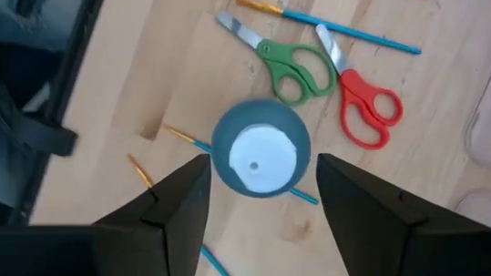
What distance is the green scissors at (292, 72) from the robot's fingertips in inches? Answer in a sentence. From the fingertips, the distance to the green scissors at (292, 72) comes to 6.6 inches.
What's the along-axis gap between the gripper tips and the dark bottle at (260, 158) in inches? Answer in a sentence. The approach-axis offset between the TCP and the dark bottle at (260, 158) is 0.4 inches.
